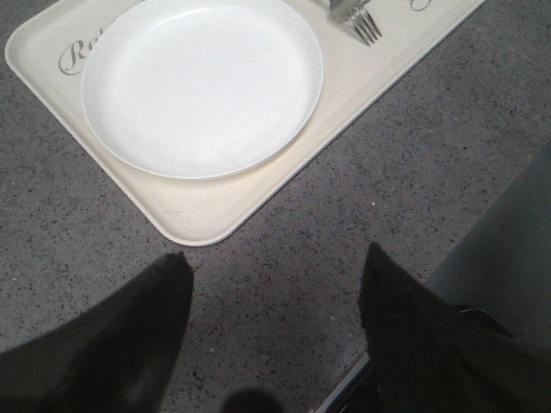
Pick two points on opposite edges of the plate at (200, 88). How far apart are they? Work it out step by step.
Physical size ≈ 18.2 cm
Edge pixels: (81, 89), (320, 89)
Apparent size = 320 − 81 = 239 px
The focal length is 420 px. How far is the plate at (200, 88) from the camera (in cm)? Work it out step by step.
Depth = focal length × physical size / apparent size = 420 × 18.2 / 239 = 32.0 cm
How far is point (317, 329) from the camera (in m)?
0.259
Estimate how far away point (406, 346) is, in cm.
9.0
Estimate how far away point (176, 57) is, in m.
0.353
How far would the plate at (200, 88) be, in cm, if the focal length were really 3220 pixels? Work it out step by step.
Depth = focal length × physical size / apparent size = 3220 × 18.2 / 239 = 245.2 cm
